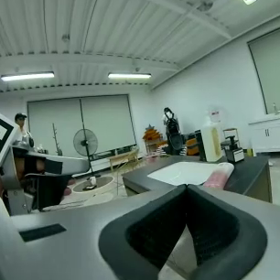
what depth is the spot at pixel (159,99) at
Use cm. About 533.3 centimeters
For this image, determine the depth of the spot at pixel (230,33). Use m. About 2.037 meters
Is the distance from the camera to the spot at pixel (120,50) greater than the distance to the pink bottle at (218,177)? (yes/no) Yes
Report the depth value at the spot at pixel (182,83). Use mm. About 4085 millimeters
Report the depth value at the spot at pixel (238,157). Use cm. About 57.5 centimeters
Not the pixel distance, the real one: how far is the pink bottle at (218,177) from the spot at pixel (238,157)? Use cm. About 26.3 centimeters
